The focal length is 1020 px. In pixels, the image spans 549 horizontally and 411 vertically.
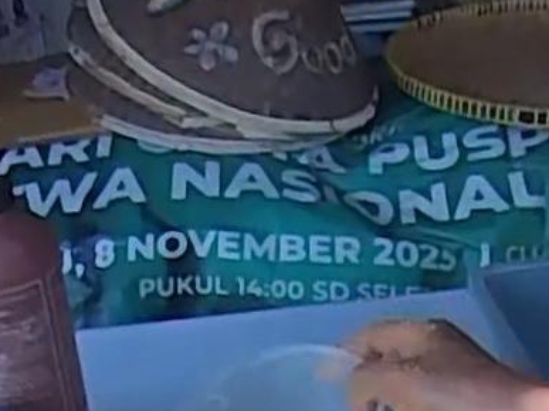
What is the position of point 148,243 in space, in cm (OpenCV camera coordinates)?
(-14.3, 4.2, 115.5)

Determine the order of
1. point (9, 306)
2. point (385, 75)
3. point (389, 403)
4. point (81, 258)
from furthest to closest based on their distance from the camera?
point (385, 75)
point (81, 258)
point (9, 306)
point (389, 403)

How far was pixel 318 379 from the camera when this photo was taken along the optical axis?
58.2 cm

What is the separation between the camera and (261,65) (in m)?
1.205

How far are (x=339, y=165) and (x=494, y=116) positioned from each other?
0.640 ft

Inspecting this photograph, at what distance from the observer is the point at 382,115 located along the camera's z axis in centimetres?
134.1

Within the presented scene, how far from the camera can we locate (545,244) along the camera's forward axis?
120.6cm

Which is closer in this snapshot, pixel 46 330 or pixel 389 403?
pixel 389 403

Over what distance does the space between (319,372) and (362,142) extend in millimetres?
765

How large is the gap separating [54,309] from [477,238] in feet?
2.017

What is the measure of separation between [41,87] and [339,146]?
44.4 centimetres

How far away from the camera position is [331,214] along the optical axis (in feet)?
3.914

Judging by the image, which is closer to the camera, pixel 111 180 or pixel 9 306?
pixel 9 306

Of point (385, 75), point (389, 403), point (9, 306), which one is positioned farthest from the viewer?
point (385, 75)

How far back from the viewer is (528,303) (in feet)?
2.553

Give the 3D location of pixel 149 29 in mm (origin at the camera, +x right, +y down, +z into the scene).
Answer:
(-148, -210, 1211)

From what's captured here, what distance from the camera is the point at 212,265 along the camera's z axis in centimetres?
115.8

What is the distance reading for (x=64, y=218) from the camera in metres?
1.200

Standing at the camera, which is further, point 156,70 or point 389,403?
point 156,70

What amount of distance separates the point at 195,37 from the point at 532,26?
0.538 m

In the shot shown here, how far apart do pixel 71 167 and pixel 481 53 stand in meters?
0.581

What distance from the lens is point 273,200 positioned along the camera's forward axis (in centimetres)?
117.8

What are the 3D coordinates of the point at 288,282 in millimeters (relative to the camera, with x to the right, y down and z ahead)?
(16, 86, 1150)
